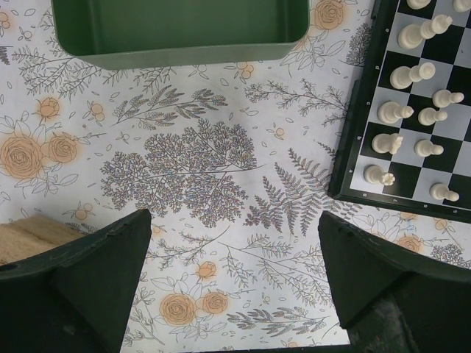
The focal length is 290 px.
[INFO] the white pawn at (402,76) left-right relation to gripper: right
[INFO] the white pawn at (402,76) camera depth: 9.8 inches
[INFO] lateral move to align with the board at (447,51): 7.4 inches to the right
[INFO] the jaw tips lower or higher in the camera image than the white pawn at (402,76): lower
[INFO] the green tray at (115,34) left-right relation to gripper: left
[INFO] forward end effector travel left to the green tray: 7.2 inches
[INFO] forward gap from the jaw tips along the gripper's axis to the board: 6.7 inches
